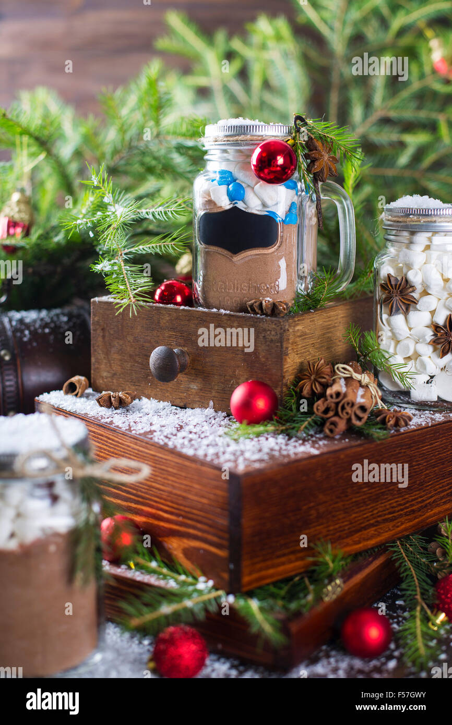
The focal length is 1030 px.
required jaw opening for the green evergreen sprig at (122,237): 8.4 centimetres.
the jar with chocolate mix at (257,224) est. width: 12.6 centimetres.
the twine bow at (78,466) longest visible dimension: 8.5 centimetres.
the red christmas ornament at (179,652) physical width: 3.6 centimetres.
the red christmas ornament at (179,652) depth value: 67.9 centimetres.
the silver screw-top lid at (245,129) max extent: 6.8 centimetres.
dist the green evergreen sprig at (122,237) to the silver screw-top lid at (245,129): 14.7 centimetres.
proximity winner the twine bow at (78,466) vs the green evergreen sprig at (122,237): The twine bow.
